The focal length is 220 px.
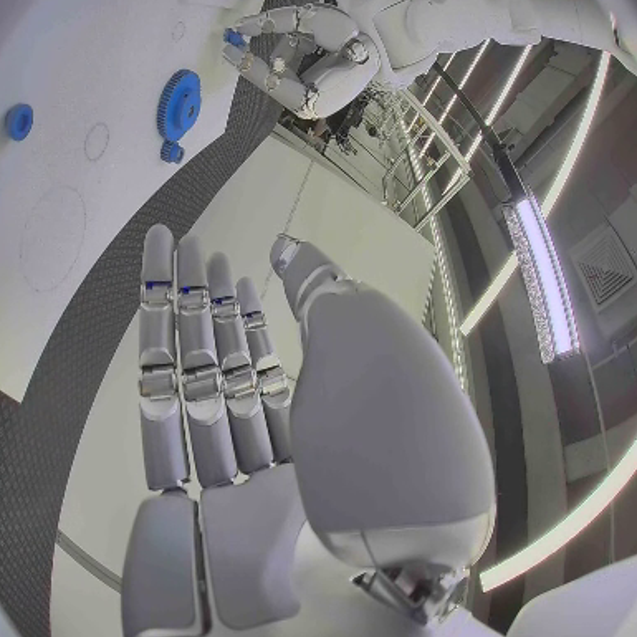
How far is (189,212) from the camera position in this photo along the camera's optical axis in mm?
316

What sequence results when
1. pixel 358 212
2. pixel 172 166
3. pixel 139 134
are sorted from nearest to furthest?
pixel 139 134 < pixel 172 166 < pixel 358 212

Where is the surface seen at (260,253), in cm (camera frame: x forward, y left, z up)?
(105.7, 28.4, 25.5)

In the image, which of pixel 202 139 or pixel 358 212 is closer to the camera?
pixel 202 139

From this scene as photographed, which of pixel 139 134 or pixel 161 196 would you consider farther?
pixel 161 196

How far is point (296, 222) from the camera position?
1127 millimetres

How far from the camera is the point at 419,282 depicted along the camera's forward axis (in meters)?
1.440

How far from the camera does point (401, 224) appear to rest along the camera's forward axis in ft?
4.312

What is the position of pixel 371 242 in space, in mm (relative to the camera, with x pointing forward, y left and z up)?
(1278, -315, 364)

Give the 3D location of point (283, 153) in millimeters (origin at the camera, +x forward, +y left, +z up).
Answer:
(1056, 182, 707)

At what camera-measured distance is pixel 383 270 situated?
4.360 feet

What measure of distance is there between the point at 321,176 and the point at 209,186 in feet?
3.042

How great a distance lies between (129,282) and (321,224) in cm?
105.8

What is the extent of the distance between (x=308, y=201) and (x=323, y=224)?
5.08 inches

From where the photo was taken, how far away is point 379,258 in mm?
1311

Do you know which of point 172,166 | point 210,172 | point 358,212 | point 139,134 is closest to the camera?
point 139,134

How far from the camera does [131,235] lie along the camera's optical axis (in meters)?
0.182

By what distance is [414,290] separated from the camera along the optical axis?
1436 mm

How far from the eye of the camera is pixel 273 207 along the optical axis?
3.497 ft

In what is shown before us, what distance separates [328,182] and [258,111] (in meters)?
0.825

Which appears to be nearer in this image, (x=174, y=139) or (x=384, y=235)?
(x=174, y=139)

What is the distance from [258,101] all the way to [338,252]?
0.896 m

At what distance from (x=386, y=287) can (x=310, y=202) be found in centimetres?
61.4
